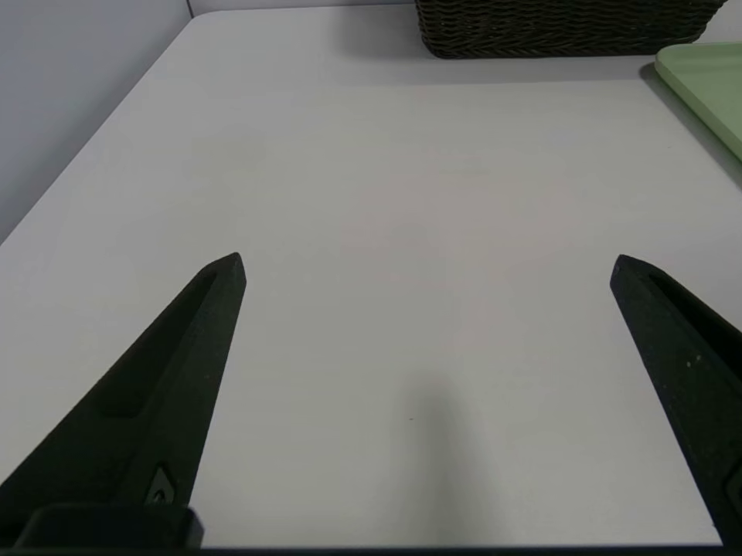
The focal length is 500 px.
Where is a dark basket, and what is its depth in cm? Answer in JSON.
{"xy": [470, 28], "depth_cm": 40.9}
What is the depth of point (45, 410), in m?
0.201
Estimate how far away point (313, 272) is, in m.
0.252
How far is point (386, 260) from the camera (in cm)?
25.6
